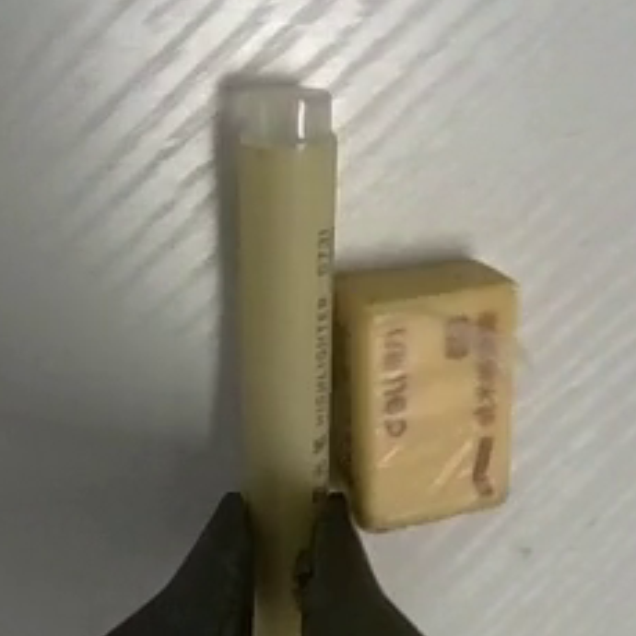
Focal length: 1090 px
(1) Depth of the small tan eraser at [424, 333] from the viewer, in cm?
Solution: 12.9 cm.
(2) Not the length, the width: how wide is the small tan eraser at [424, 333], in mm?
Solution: 22 mm.
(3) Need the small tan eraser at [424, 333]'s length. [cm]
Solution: 3.2 cm.
